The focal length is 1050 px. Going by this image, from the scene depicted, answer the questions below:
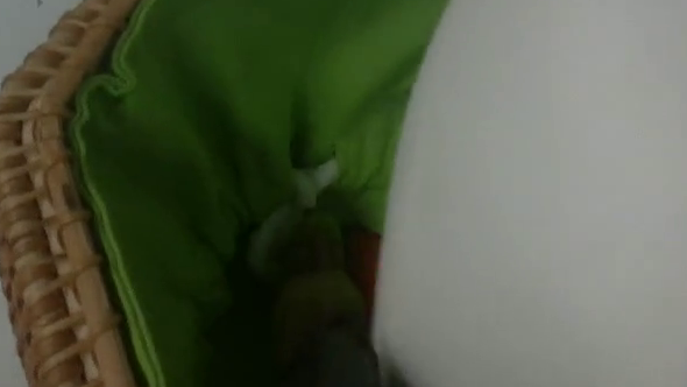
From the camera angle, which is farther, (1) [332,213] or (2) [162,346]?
(1) [332,213]

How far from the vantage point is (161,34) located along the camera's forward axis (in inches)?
9.19

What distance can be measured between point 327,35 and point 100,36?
0.225 ft

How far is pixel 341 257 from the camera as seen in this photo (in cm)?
29.4

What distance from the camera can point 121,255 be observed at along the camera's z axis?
19.9cm

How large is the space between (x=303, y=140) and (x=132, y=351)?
115 millimetres

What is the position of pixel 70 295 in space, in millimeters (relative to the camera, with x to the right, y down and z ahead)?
(-51, 19, 195)

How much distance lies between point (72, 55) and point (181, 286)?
0.07 meters

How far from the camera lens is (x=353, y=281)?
28.6 centimetres

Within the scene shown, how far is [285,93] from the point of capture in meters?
0.28

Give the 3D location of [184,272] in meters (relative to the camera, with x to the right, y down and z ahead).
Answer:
(-0.039, 0.019, 0.259)

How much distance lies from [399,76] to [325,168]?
3.8cm

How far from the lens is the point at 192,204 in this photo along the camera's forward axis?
10.37 inches

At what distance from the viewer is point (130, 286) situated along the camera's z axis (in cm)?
19.7

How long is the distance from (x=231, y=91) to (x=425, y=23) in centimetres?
5.1

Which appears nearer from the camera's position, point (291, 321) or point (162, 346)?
point (162, 346)

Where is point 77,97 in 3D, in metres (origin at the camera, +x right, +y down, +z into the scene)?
(-0.055, -0.020, 0.213)

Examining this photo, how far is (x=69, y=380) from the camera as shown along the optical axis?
0.624ft

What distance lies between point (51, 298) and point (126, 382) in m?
0.02

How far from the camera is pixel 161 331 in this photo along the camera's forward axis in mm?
204
